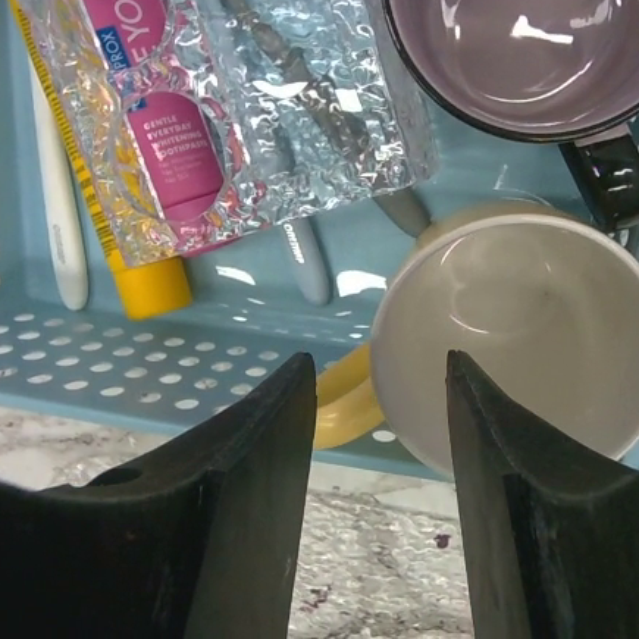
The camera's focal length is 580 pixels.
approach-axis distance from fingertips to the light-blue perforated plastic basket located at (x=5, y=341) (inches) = 2.3
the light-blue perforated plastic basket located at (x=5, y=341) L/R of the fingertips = left
